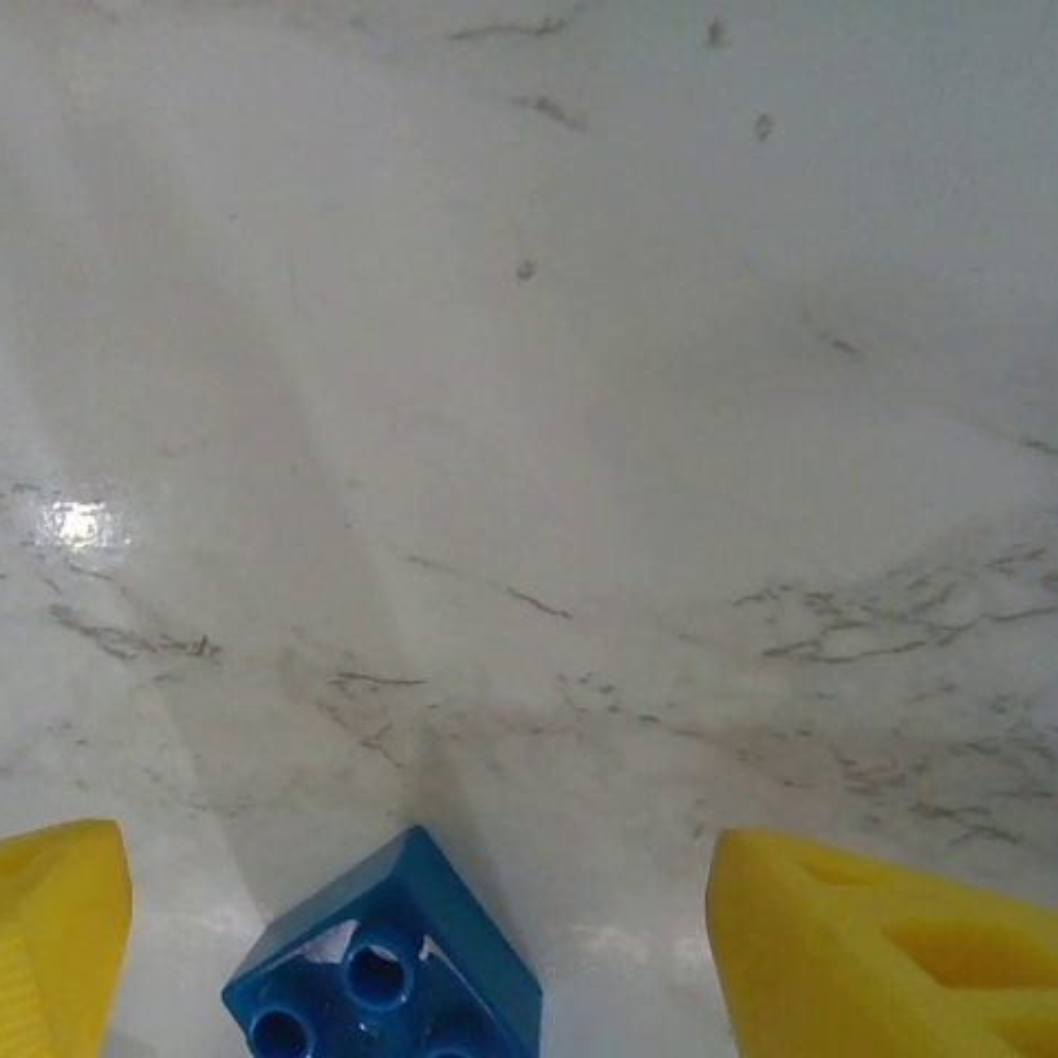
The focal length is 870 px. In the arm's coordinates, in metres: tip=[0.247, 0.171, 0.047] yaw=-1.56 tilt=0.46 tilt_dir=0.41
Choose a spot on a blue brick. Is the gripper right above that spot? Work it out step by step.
Blue brick: pixel (386, 981)
Where the gripper would land: (467, 777)
Error right in the picture ≈ -0.007 m
Error up in the picture ≈ -0.021 m
Picture right, in the arm's axes = (cos(yaw), sin(yaw)) = (cos(-1.56), sin(-1.56)) = (0.011, -1.000)
Picture up, in the arm's axes = (-sin(yaw), cos(yaw)) = (1.000, 0.011)
Move = error right × picture right + error up × picture up = -0.007 × (0.011, -1.000) + (-0.021) × (1.000, 0.011) = (-0.021, 0.007) m
Goal = tip + move = (0.247, 0.171) + (-0.021, 0.007) = (0.226, 0.178) m
Length of the move = √((-0.021)² + 0.007²) = 0.022 m
Lined up (within 0.02 m)? 0.022 ≥ 0.02, so no
